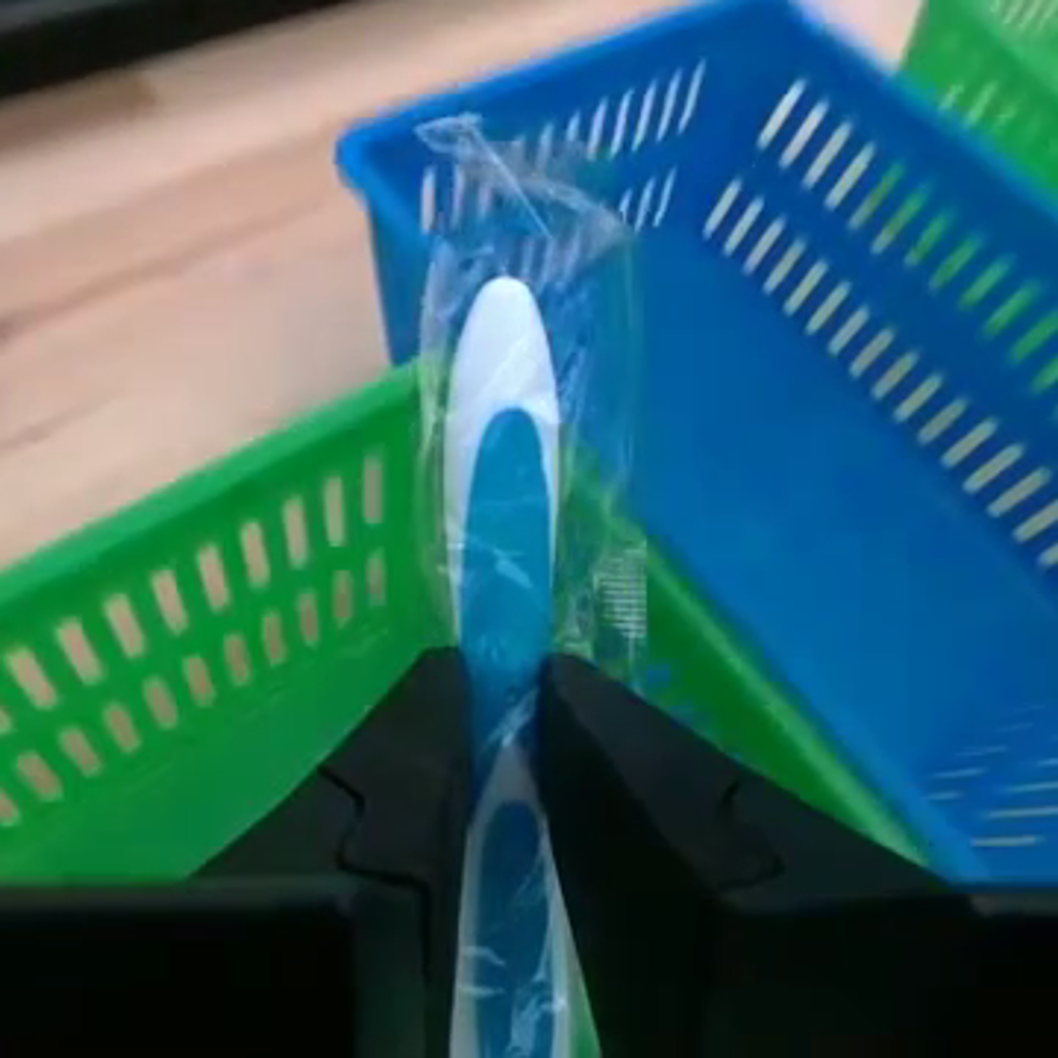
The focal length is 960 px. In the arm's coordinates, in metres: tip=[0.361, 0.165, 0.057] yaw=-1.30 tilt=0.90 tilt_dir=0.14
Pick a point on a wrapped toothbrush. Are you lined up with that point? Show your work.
Wrapped toothbrush: pixel (498, 504)
Where the gripper would land if it went straight down: (424, 834)
Offset right in the picture ≈ -0.003 m
Offset up in the picture ≈ 0.019 m
Picture right, in the arm's axes = (cos(yaw), sin(yaw)) = (cos(-1.30), sin(-1.30)) = (0.267, -0.964)
Picture up, in the arm's axes = (-sin(yaw), cos(yaw)) = (0.964, 0.267)
Move = offset right × picture right + offset up × picture up = -0.003 × (0.267, -0.964) + 0.019 × (0.964, 0.267) = (0.018, 0.008) m
Goal = tip + move = (0.361, 0.165) + (0.018, 0.008) = (0.379, 0.173) m
Distance to move = √(0.018² + 0.008²) = 0.01970 m
Lined up (within 0.02 m)? 0.01970 < 0.02, so yes
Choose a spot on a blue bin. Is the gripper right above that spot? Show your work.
Blue bin: pixel (1000, 589)
Where the gripper would land if it went straight down: (424, 834)
Offset right in the picture ≈ 0.120 m
Offset up in the picture ≈ 0.052 m
Picture right, in the arm's axes = (cos(yaw), sin(yaw)) = (cos(-1.30), sin(-1.30)) = (0.267, -0.964)
Picture up, in the arm's axes = (-sin(yaw), cos(yaw)) = (0.964, 0.267)
Move = offset right × picture right + offset up × picture up = 0.120 × (0.267, -0.964) + 0.052 × (0.964, 0.267) = (0.082, -0.102) m
Goal = tip + move = (0.361, 0.165) + (0.082, -0.102) = (0.443, 0.063) m
Distance to move = √(0.082² + (-0.102)²) = 0.131 m
Lined up (within 0.02 m)? 0.131 ≥ 0.02, so no
